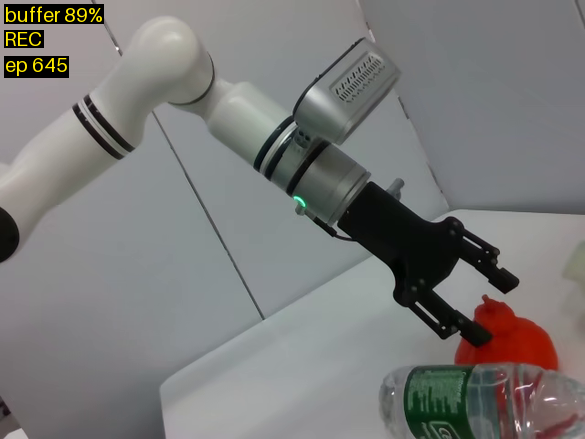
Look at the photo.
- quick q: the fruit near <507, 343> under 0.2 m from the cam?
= no
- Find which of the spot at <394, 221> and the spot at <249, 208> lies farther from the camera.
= spot at <249, 208>
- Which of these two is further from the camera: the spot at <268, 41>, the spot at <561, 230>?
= spot at <268, 41>
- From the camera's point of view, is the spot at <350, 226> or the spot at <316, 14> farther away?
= spot at <316, 14>
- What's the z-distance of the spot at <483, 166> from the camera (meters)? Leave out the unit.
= 0.878
